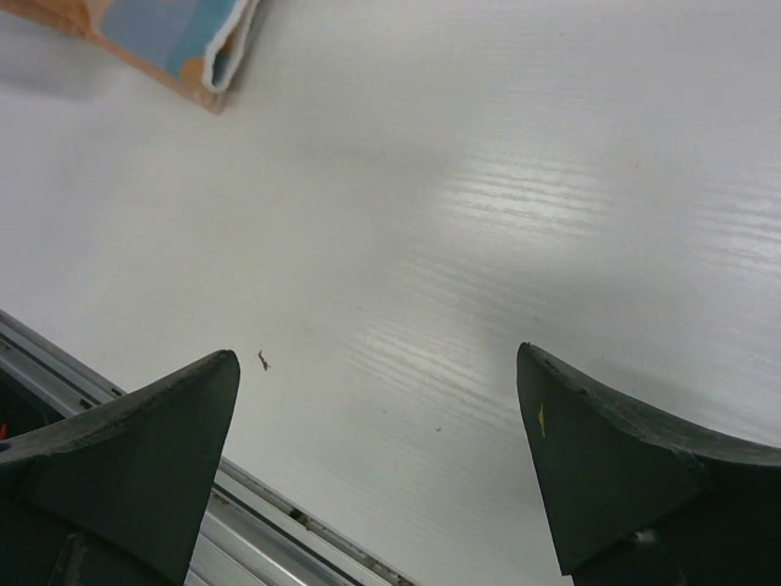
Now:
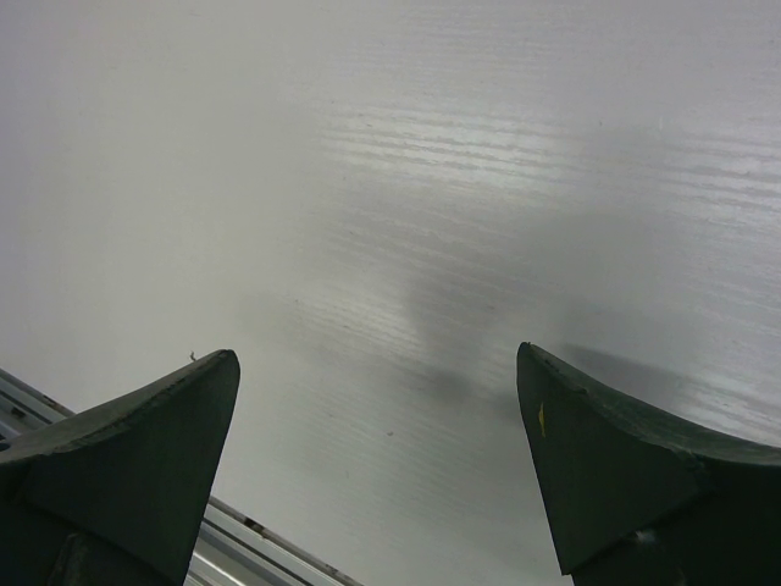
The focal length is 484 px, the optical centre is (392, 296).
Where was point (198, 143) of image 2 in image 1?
[282, 169]
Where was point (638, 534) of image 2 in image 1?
on the gripper
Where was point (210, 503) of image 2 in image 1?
[261, 493]
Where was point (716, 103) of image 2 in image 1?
[735, 154]
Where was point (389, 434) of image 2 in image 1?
[437, 430]
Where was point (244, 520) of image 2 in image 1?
[290, 511]
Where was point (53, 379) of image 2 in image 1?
[122, 372]
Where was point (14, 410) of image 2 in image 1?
[81, 402]
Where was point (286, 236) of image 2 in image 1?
[354, 251]
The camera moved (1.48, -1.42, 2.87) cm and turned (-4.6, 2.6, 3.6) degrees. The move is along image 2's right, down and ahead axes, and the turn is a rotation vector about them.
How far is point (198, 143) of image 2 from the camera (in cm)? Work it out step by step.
Same point in image 1: (282, 169)
Lens distortion: small
Corrected for the turn = (282, 169) rotated by (4.6, -2.6, -3.6) degrees = (246, 133)
Disparity in x = 246 − 198 = 48 px
Pixels from centre = 246 − 392 = -146 px
Depth = (focal length × move right − pixels from centre × move ahead) / disparity = (484 × 1.48 − (-146) × 2.87) / 48 = (716.32 − (-419.02)) / 48 = 1135.34 / 48 = 23.7 cm
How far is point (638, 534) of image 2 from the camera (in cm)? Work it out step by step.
Same point in image 1: it moves with the camera, so can't triangulate
Estimated depth ≈ 7.6 cm
